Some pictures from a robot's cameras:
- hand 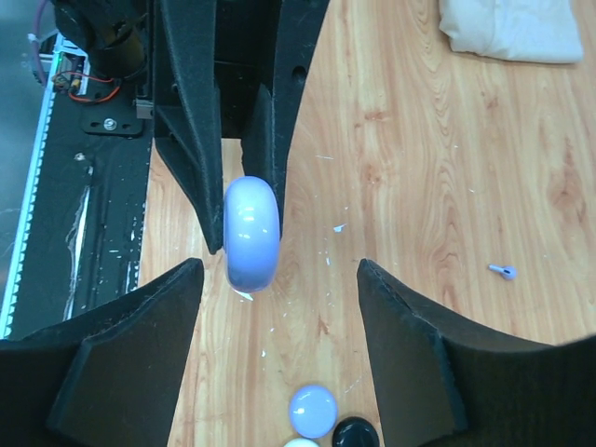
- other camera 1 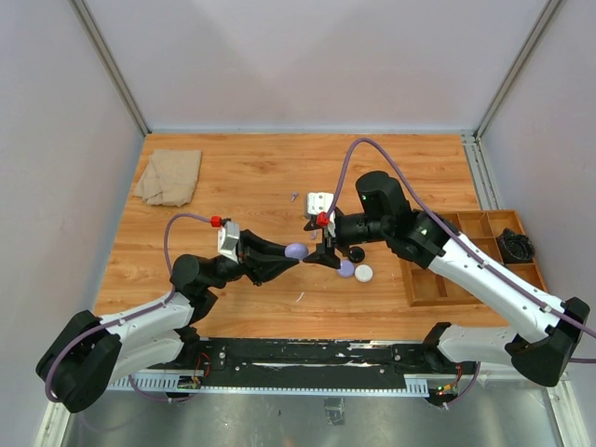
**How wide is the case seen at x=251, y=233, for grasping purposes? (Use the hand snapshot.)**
2.3 centimetres

